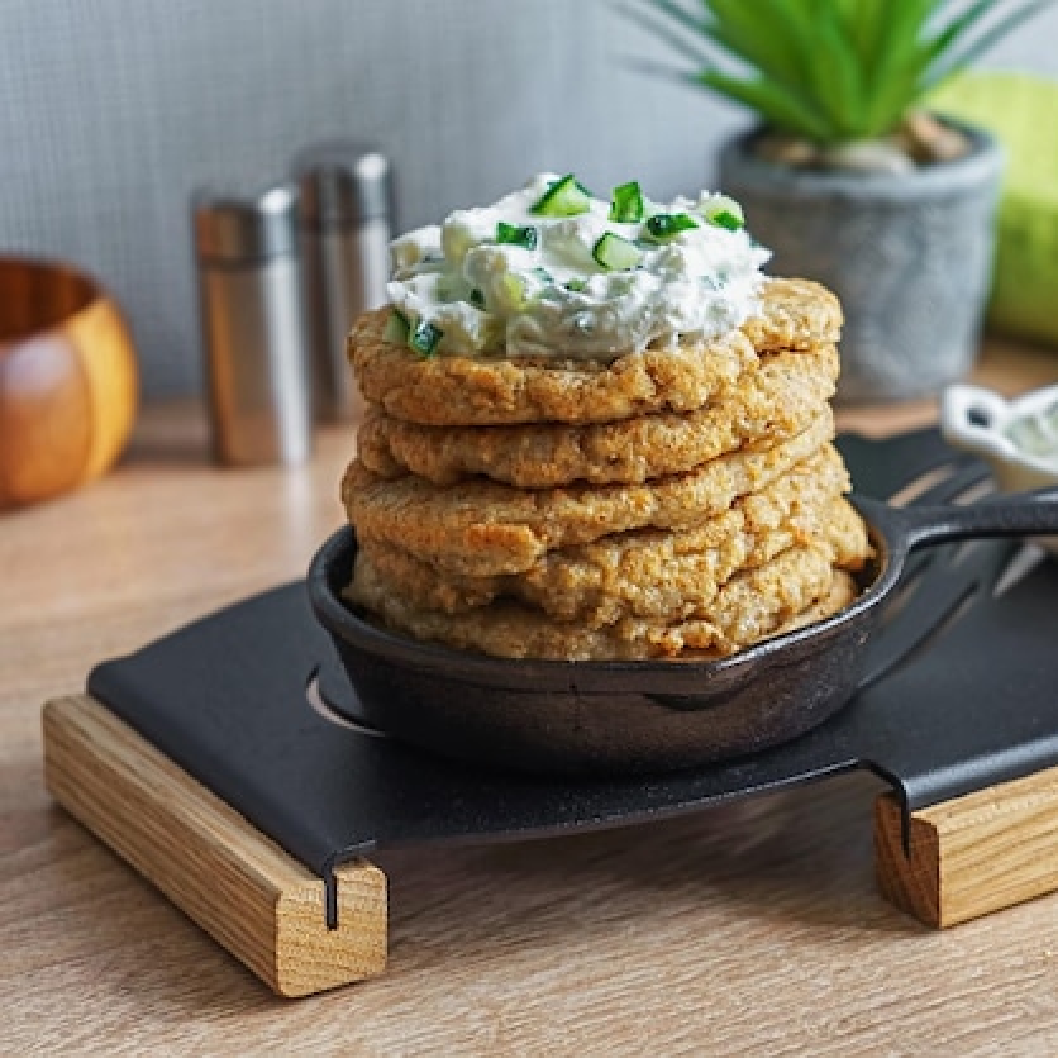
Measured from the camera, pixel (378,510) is 0.884 meters away.
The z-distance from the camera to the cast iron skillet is 0.876 meters.
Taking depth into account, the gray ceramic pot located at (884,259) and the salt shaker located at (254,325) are 0.208 meters apart.
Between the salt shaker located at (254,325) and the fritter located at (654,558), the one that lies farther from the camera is the salt shaker.
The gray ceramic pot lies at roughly 1.231 meters from the camera.
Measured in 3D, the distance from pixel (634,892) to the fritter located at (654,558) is 0.090 meters.
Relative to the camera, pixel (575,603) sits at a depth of 0.873 meters.
